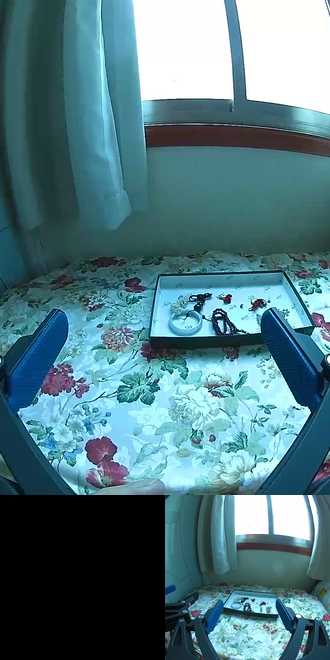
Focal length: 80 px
- Please compare the spot at pixel (187, 563) and the spot at pixel (260, 646) and say which is nearer to the camera.
- The spot at pixel (260, 646).
- Distance from camera to the spot at pixel (309, 540) minus distance to the shallow dark-rimmed tray at pixel (228, 598): what is it?
- 108 millimetres.
- I'm wondering how far the spot at pixel (245, 530) is from the shallow dark-rimmed tray at pixel (228, 598).
- 746 millimetres.
- distance the spot at pixel (187, 563) and the spot at pixel (280, 593)
- 988 millimetres.
- distance camera the spot at pixel (280, 593)
- 618 millimetres.
